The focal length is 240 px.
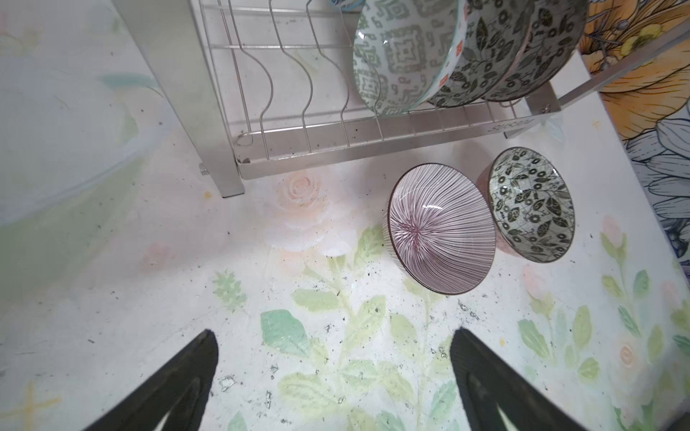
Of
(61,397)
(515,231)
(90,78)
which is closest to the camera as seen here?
(61,397)

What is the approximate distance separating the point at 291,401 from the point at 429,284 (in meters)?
0.15

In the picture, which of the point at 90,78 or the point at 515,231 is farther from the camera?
the point at 515,231

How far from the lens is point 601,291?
332mm

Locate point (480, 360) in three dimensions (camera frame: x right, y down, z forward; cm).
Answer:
(4.8, 4.8, 8.1)

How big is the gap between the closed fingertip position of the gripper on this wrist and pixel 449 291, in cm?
15.2

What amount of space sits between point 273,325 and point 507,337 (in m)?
0.27

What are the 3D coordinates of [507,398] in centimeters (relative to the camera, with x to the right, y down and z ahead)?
(4.9, 5.1, 7.0)

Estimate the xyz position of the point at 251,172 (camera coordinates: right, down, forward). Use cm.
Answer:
(-6.6, -2.6, 18.7)

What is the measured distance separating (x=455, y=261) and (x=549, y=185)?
0.502 ft

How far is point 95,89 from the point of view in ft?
0.73

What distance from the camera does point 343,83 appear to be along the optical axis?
294mm

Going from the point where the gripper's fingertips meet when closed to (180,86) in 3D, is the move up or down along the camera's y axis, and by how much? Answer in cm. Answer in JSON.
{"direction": "up", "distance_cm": 9.8}

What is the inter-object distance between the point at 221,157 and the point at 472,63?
0.938 feet

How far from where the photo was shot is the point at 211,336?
0.293ft

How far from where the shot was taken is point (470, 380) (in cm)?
8.6

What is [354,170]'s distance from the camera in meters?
0.27

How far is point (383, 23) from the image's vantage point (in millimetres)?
250

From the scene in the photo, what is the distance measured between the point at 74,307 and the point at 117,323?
0.03 metres

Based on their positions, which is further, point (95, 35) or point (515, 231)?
point (515, 231)

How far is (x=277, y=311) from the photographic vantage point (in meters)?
0.22

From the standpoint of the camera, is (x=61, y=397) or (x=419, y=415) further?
(x=419, y=415)

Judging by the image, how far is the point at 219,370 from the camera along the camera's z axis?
20.0cm

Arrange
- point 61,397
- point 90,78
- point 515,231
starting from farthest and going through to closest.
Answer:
point 515,231 → point 90,78 → point 61,397

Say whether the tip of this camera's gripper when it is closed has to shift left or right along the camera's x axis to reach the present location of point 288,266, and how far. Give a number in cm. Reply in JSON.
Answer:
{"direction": "left", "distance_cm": 4.5}

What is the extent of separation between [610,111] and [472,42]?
1.507 feet

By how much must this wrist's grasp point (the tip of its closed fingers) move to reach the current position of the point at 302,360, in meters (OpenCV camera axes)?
(-0.030, 0.077, 0.123)
